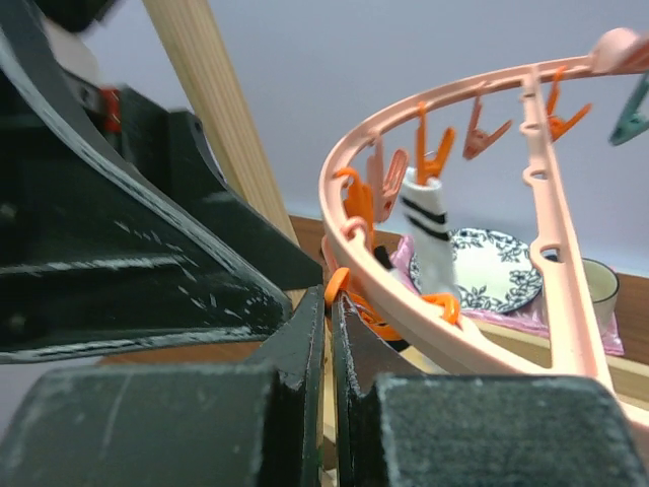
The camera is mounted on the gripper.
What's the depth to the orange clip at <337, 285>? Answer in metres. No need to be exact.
0.14
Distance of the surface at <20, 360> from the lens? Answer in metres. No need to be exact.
0.10
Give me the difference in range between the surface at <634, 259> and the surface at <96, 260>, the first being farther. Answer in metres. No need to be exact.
0.54
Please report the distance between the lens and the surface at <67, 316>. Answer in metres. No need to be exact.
0.11
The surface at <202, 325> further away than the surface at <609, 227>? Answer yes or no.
No.
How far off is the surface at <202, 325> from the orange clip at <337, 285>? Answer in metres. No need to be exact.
0.05
